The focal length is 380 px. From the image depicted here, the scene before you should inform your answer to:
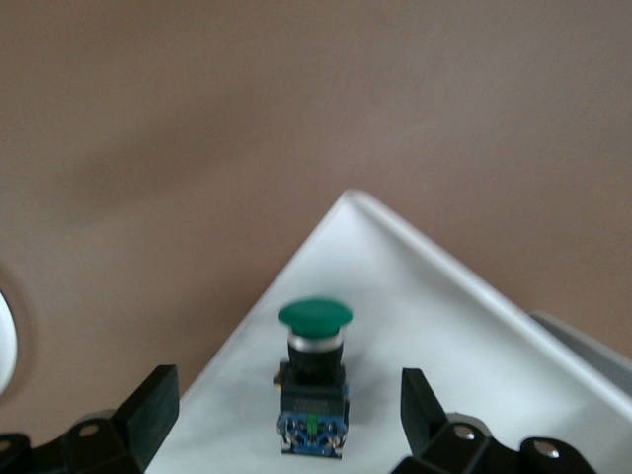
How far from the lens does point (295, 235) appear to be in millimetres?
290

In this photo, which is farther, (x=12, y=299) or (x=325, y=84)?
(x=12, y=299)

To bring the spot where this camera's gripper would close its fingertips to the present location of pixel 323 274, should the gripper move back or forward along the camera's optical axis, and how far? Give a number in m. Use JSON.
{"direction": "forward", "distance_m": 0.127}

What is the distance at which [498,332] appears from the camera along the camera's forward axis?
28.1 centimetres

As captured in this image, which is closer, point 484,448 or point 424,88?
point 484,448

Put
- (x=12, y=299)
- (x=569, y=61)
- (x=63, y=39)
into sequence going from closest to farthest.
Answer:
(x=569, y=61), (x=63, y=39), (x=12, y=299)

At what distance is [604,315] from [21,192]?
1.507 ft

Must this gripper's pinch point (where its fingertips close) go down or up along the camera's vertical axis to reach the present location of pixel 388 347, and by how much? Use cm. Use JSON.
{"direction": "down", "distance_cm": 2.3}

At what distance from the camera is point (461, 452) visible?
97mm

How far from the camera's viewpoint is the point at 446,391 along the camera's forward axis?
0.951 feet

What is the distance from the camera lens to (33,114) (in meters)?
0.299

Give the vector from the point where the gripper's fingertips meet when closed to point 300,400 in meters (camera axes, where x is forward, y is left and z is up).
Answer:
(0.095, 0.001, -0.050)

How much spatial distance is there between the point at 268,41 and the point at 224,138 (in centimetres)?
7.6

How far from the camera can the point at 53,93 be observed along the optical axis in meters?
0.296

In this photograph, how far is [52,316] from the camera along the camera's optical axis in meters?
0.319

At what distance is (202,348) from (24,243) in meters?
0.173

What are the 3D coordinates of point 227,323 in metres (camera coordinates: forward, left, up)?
(0.304, 0.072, -0.068)

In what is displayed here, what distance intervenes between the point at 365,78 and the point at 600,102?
0.160 metres

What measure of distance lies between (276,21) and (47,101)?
19.0 cm

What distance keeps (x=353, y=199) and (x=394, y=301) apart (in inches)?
3.25

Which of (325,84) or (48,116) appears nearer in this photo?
(325,84)

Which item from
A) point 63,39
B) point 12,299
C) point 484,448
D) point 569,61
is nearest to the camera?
point 484,448

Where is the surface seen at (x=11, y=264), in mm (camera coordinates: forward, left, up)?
(317, 257, -21)

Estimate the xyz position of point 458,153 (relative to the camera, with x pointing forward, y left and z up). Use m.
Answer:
(0.270, -0.099, 0.060)

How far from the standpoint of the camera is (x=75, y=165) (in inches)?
11.84

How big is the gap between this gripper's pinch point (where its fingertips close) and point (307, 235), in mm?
139

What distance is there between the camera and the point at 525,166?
266 mm
